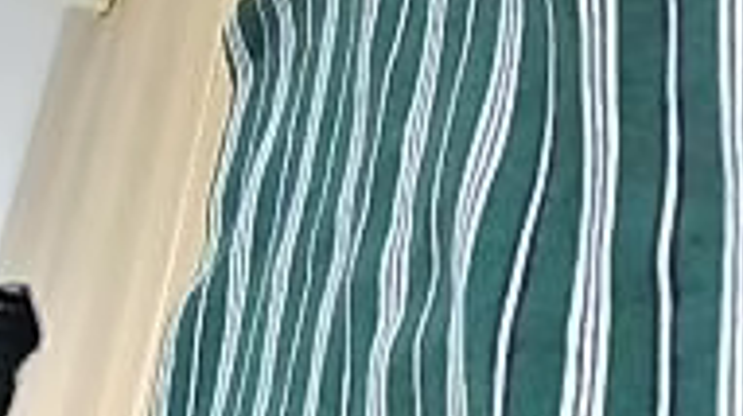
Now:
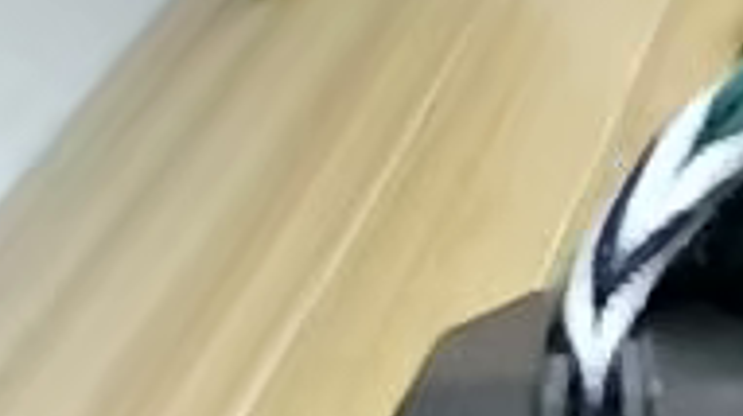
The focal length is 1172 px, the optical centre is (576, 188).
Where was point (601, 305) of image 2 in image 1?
moved
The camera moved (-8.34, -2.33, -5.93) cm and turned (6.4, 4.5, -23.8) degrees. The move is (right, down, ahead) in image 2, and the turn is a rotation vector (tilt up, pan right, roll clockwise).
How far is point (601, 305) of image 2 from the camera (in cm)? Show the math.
Same point in image 1: it moved, so can't triangulate
Depth by eye ≈ 7.7 cm
